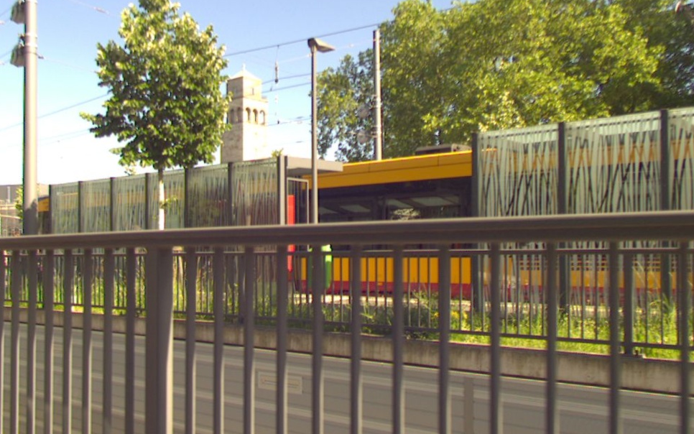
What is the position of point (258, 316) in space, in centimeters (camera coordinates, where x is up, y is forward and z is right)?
(-131, 961, -121)

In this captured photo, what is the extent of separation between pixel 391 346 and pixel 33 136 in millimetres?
11057

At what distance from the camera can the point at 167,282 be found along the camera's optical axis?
39.6 feet

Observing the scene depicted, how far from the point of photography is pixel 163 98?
40.9 feet

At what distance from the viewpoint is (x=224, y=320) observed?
1038 cm

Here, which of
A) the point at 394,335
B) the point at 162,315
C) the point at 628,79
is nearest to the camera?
the point at 394,335

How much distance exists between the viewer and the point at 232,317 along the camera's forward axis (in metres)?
9.86

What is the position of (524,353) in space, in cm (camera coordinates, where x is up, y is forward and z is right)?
(-132, 743, 174)

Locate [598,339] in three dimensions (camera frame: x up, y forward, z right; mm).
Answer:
(-1141, 7209, 2359)

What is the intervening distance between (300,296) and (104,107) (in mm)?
4767

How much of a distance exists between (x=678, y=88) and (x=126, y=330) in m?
48.1

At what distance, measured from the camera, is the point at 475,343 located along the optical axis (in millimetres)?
7832

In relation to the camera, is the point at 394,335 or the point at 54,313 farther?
the point at 54,313

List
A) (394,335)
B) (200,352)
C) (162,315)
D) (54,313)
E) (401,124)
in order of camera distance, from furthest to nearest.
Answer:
(401,124), (54,313), (162,315), (200,352), (394,335)

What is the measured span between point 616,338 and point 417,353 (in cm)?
202

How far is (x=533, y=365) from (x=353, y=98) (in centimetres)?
5846

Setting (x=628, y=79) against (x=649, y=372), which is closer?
(x=649, y=372)

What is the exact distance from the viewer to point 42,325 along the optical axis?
482 inches

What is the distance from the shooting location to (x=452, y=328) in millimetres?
8326

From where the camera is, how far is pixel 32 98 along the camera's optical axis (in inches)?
616

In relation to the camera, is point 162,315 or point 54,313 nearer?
point 162,315

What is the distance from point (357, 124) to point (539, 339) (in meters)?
55.7

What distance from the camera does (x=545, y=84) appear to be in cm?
3743
